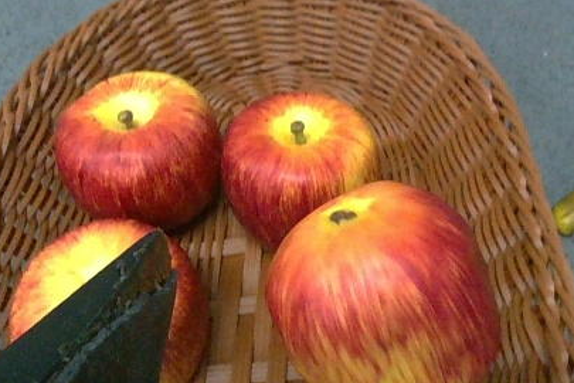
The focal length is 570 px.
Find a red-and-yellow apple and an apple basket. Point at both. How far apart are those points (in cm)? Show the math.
Red-and-yellow apple: at (383, 307), depth ≈ 15.1 cm
Apple basket: at (248, 30), depth ≈ 34.2 cm
Difference across the image ≈ 12.5 cm
Depth difference = 34.2 - 15.1 = 19.1 cm
Distance = sqrt(difference across the image^2 + depth difference^2) = sqrt(12.5^2 + 19.1^2) = 22.8 cm
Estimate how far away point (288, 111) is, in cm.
23.9
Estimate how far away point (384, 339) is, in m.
0.151
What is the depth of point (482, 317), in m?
0.163
